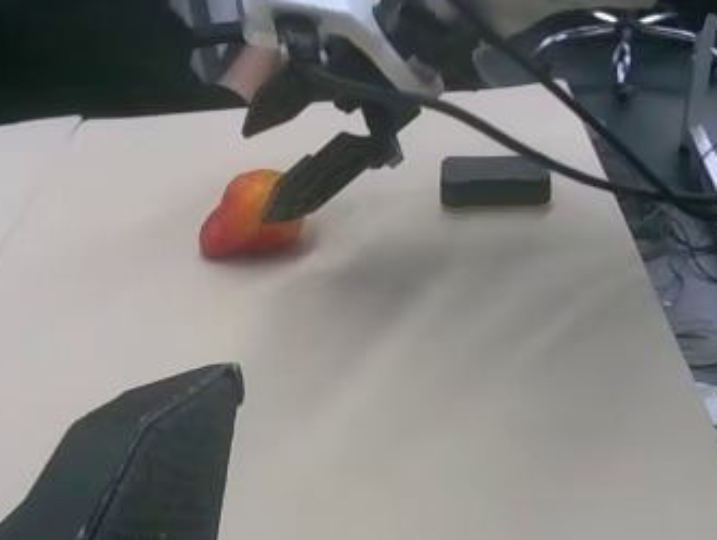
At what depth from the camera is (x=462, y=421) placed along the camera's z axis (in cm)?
39.6

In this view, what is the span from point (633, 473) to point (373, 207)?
27.2 cm

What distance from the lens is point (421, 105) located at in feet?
1.414

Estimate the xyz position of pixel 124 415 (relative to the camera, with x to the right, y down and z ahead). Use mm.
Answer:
(-21, 13, 79)

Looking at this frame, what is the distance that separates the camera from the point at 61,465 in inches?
2.85

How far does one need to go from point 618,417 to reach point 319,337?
0.163m

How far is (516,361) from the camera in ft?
1.401

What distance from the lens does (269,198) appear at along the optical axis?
50.6 centimetres

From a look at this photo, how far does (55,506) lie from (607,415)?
353 millimetres

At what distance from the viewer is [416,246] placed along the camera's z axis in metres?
0.525

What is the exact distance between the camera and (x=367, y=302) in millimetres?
483

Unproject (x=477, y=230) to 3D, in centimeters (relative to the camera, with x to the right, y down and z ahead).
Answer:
(7.4, -2.4, 53.3)

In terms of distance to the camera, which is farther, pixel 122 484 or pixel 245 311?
pixel 245 311

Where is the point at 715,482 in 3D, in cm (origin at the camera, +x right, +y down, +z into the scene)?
(15.2, 9.1, 34.8)

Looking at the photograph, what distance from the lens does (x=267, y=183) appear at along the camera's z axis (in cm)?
52.3

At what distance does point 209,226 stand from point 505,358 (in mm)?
204

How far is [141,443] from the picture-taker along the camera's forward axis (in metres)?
0.074

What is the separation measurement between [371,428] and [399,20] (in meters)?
0.191

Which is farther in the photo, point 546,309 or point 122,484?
point 546,309

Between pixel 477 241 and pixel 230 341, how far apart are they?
0.161 metres
